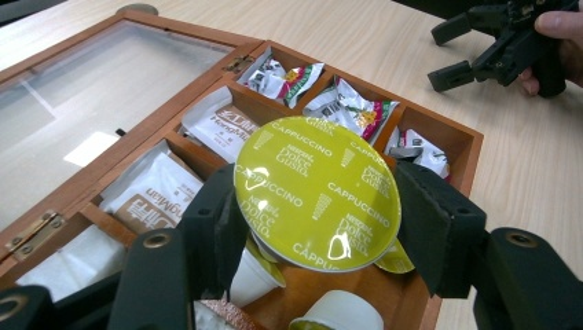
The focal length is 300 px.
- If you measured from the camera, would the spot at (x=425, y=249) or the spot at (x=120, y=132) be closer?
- the spot at (x=425, y=249)
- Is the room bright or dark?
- Bright
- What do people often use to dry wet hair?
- A towel or hair dryer
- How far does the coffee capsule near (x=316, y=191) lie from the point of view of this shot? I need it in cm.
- 9.0 centimeters
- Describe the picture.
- A black gripper holds a cappuccino capsule with a yellow-green lid above an open divided box of capsules and small packets on a table.
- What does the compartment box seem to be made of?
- It seems to be made of wood, with a clear panel in its lid.
